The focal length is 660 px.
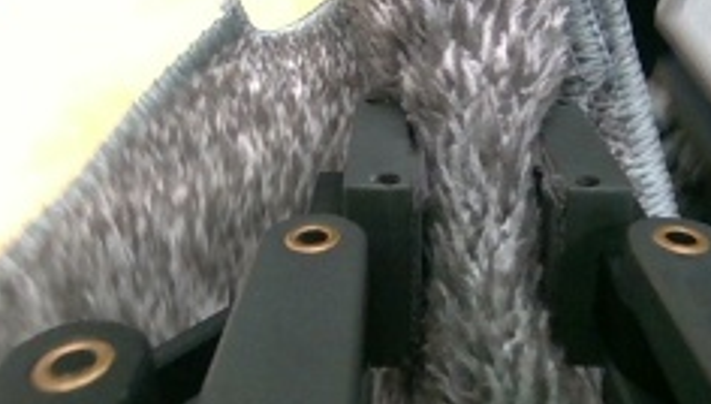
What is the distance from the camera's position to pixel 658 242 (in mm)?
72

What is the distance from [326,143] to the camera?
12.5cm

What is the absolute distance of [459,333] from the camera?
0.279ft

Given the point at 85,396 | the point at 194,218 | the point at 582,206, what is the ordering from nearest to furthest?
the point at 85,396 → the point at 582,206 → the point at 194,218

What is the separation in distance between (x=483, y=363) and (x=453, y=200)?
0.021m

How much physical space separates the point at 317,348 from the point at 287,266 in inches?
0.53

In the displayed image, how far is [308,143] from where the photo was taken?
0.413ft

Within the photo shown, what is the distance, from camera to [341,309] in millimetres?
65

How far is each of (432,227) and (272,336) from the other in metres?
0.034

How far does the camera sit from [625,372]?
73 millimetres

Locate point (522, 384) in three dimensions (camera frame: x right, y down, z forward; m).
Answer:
(0.021, 0.023, 0.081)

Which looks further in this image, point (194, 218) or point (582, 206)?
point (194, 218)

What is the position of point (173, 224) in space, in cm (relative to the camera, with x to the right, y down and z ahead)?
(-3.4, 0.4, 12.8)

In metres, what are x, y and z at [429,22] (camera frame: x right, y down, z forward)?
(0.011, -0.027, 0.097)

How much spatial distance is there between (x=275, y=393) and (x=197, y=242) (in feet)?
0.245

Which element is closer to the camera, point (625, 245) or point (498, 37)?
point (625, 245)

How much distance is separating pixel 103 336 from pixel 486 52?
62mm

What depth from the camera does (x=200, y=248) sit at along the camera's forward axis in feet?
0.415

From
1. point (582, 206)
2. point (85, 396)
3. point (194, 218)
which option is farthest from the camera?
point (194, 218)

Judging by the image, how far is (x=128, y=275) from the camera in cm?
12.9

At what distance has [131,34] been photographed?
15.78 inches
